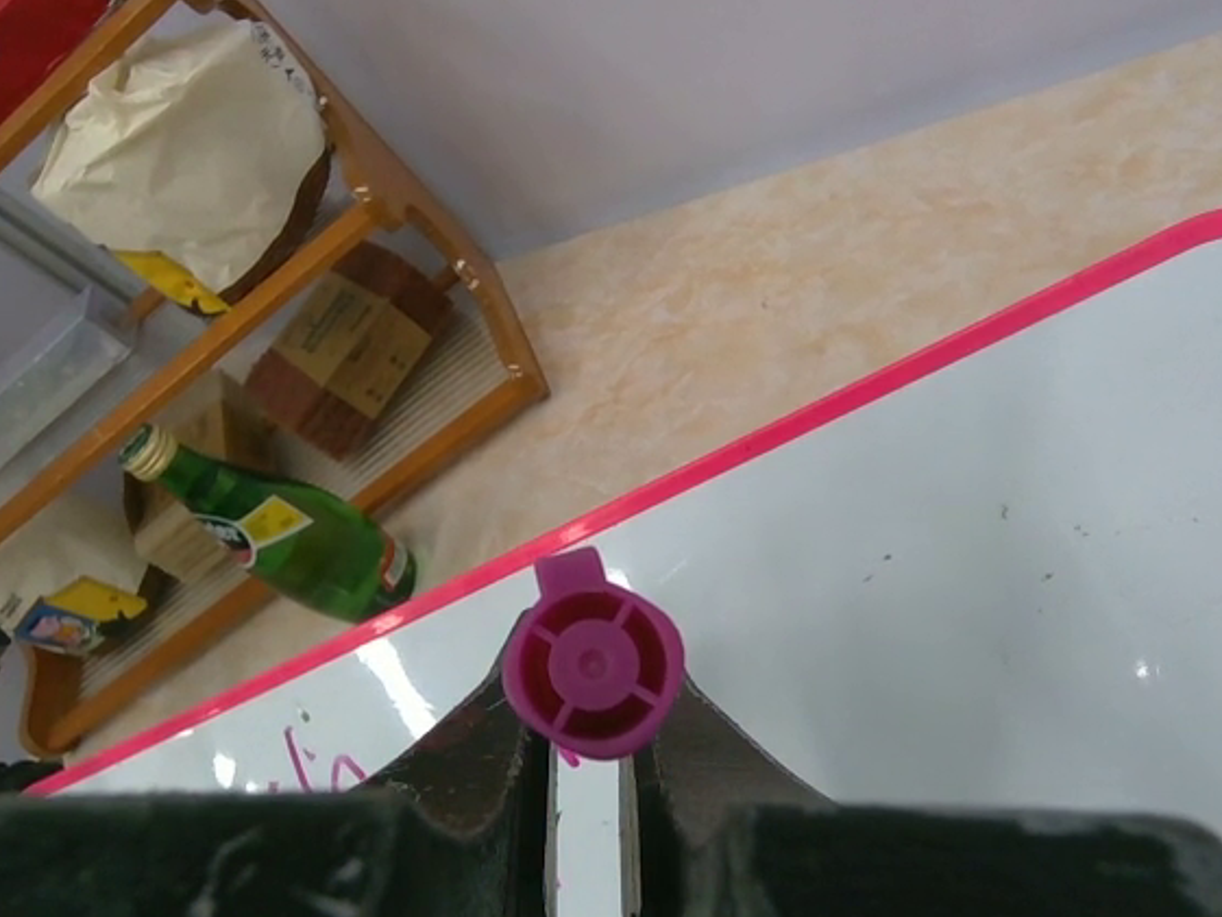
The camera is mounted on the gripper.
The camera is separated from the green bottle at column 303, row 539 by 48.7 cm.
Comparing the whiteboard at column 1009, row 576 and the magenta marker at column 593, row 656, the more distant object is the whiteboard.
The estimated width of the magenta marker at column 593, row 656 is 1.8 cm.
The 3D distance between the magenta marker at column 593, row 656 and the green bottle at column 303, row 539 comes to 43.7 cm.
